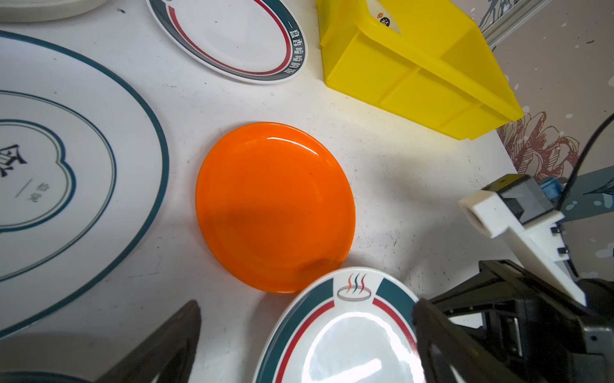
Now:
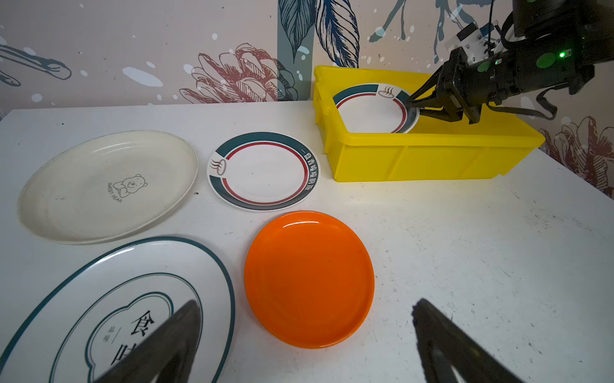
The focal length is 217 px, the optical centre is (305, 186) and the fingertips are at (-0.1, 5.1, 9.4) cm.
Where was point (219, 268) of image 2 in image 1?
[156, 133]
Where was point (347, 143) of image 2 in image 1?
[364, 31]
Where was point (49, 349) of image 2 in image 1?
out of view
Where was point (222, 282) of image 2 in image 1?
[155, 153]
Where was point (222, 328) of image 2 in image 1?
[140, 210]
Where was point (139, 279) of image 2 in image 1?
[15, 96]
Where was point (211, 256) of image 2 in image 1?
[147, 113]
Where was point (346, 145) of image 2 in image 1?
[361, 34]
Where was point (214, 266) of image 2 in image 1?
[149, 128]
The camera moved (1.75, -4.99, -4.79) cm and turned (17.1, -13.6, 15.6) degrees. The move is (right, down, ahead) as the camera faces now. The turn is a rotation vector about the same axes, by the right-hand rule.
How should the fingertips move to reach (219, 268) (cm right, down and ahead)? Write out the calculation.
In image 1: (156, 133)
Lens distortion: small, but non-square pixels can throw off triangulation
Estimated depth: about 24.3 cm
Right of the camera: about -9.6 cm
Down from the camera: about 8.6 cm
From the fingertips = (right, down, depth) - fingertips = (-9.6, 8.6, 24.3) - (-0.1, 5.1, 9.4) = (-9.5, 3.5, 14.9) cm
Would closing now pinch that exact spot? no
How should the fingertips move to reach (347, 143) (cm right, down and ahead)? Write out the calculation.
In image 1: (364, 31)
Lens distortion: small
With the camera's turn undone = (364, 31) rotated by (-17.1, 13.6, -15.6) degrees = (376, 91)
Shift in y = 91 - 143 = -52 px
Pixels from centre = 91 - 186 = -95 px
Depth = (focal length * move down - pixels from centre * move ahead) / shift = (217 * (-4.99) - (-95) * (-4.79)) / (-52) = (-1082.83 - 455.05) / (-52) = -1537.88 / (-52) = 29.6 cm
Right of the camera: about 5.8 cm
Down from the camera: about -5.6 cm
From the fingertips = (right, down, depth) - fingertips = (5.8, -5.6, 29.6) - (-0.1, 5.1, 9.4) = (5.9, -10.7, 20.2) cm
Would closing now pinch that exact spot? no
